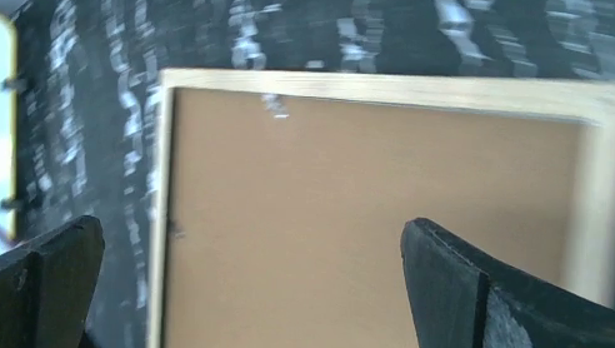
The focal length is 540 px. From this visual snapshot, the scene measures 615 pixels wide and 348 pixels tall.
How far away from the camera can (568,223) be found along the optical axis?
25.2 cm

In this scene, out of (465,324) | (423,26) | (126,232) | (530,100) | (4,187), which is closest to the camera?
(465,324)

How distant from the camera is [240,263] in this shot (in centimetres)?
40.2

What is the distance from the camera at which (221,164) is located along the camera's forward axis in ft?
1.34

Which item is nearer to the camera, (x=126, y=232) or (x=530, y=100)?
(x=530, y=100)

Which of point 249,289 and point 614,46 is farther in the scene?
point 249,289

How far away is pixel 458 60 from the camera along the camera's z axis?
0.932 feet

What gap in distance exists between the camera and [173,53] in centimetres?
45.3

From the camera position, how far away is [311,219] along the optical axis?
0.35 meters

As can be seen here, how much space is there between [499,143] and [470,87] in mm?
32

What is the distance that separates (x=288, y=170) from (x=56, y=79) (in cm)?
38.6

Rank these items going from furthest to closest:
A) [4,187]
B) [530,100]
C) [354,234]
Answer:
[4,187] > [354,234] > [530,100]

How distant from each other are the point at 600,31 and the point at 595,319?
0.656 feet

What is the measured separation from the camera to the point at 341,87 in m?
0.33

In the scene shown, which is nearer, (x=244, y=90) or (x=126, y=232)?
(x=244, y=90)

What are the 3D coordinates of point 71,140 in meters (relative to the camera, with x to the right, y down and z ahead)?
(-0.264, -0.037, 0.592)

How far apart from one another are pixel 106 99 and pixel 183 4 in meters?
0.15

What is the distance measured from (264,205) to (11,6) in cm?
51.8

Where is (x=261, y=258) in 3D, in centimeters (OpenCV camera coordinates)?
(-3.3, 6.0, 38.7)

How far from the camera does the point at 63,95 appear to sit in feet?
1.98

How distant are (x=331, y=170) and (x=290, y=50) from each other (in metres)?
0.09

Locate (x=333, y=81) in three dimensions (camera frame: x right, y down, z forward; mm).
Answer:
(15, -57, 336)

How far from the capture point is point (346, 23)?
330 millimetres
